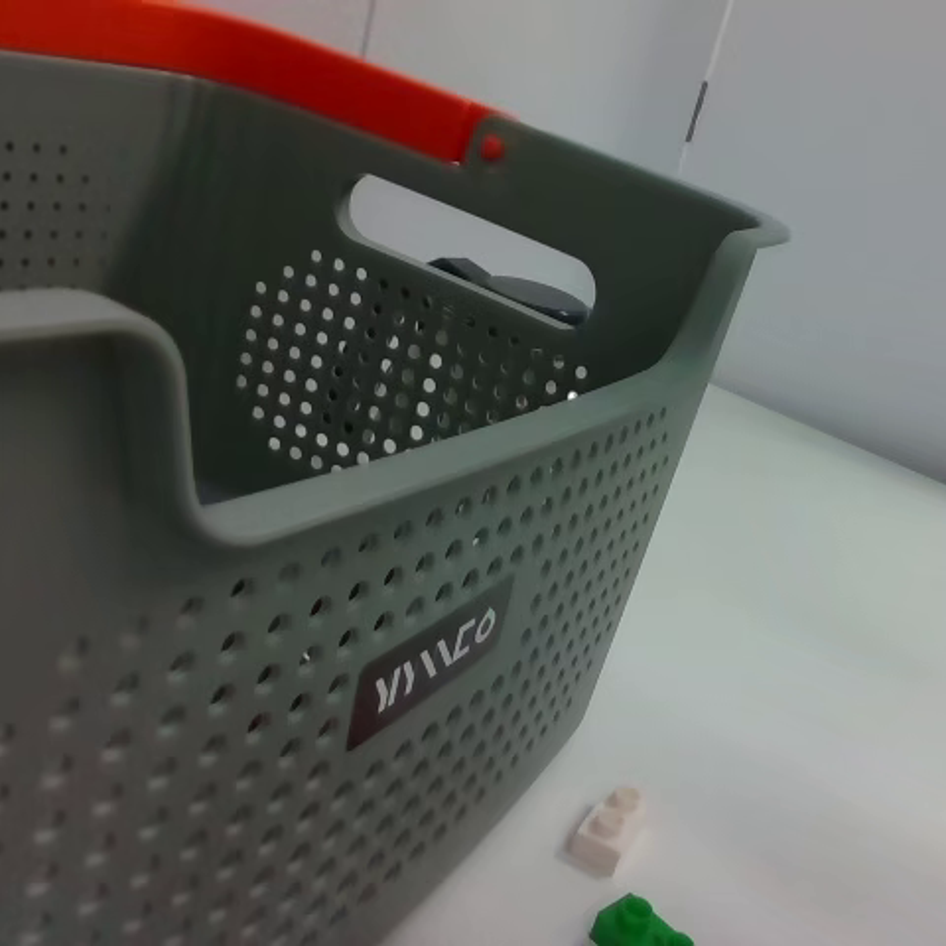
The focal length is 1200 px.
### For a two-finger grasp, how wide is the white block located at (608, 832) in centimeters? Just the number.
1.6

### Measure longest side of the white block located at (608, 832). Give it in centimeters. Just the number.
3.1

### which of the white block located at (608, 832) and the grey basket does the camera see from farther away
white block

